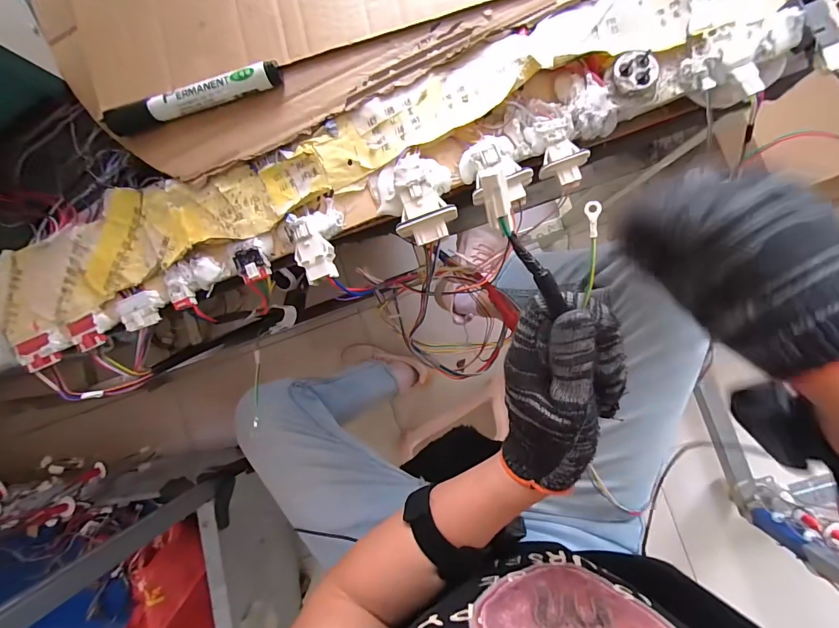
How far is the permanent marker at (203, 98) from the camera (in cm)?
28.3
